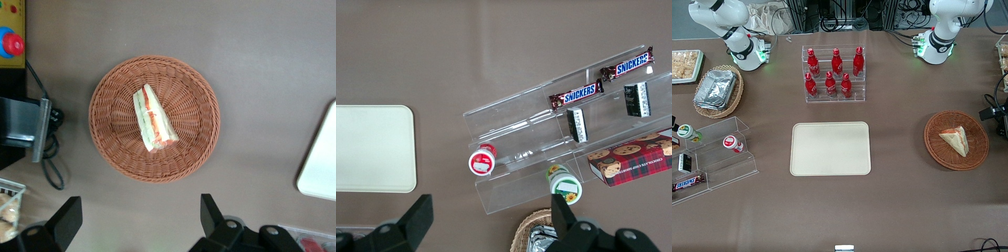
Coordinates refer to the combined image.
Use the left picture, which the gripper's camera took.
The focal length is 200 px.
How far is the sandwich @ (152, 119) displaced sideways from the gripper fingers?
left: 1.9 centimeters
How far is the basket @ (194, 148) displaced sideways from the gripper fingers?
right: 7.4 centimeters
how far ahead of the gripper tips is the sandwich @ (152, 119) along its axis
around 24.7 centimeters
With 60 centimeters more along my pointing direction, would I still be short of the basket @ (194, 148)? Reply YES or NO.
NO
